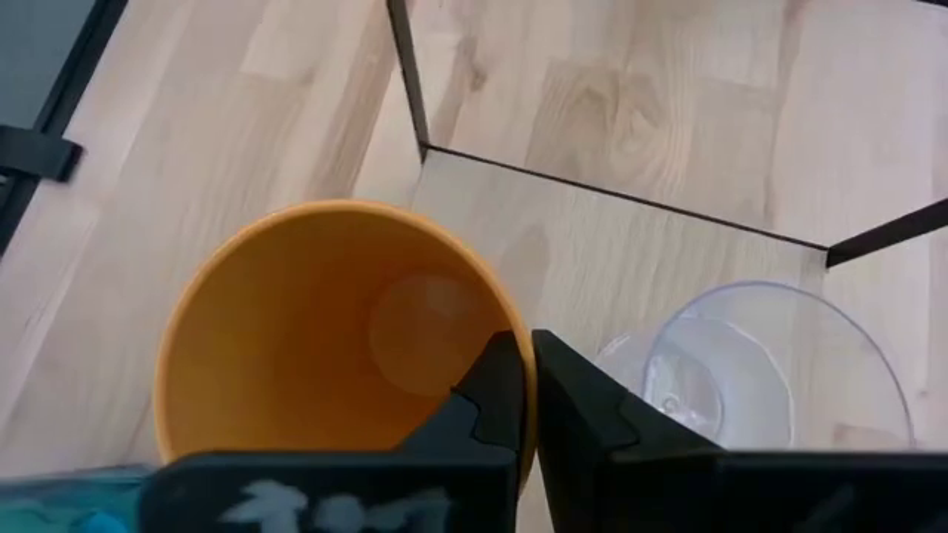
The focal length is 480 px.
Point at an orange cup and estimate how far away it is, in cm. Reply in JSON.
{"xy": [341, 313], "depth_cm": 14.2}
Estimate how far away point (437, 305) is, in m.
0.150
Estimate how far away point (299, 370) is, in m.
0.131
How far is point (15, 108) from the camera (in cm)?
28.4
